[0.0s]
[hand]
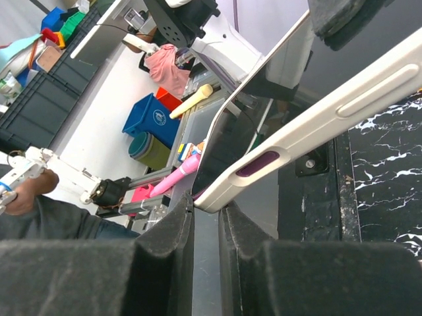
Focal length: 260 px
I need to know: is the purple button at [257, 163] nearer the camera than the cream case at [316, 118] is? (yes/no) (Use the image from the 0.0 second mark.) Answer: no
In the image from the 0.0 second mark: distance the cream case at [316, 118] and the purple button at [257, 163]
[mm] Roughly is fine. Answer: 26 mm
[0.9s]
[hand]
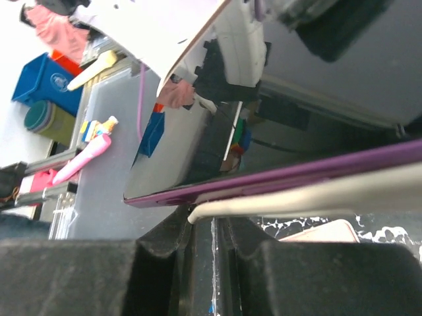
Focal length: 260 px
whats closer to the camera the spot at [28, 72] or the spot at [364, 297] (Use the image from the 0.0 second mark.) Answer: the spot at [364, 297]
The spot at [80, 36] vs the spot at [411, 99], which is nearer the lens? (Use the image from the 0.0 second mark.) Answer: the spot at [411, 99]
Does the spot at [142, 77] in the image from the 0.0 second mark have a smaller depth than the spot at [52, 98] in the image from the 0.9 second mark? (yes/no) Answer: no
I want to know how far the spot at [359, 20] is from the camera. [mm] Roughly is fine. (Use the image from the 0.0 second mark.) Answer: 77 mm
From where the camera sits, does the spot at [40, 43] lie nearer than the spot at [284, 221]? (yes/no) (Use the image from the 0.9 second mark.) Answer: no
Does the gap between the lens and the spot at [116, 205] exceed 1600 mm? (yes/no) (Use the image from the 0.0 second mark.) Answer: no
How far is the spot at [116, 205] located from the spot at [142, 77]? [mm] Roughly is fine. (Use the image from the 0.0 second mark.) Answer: 2169 mm
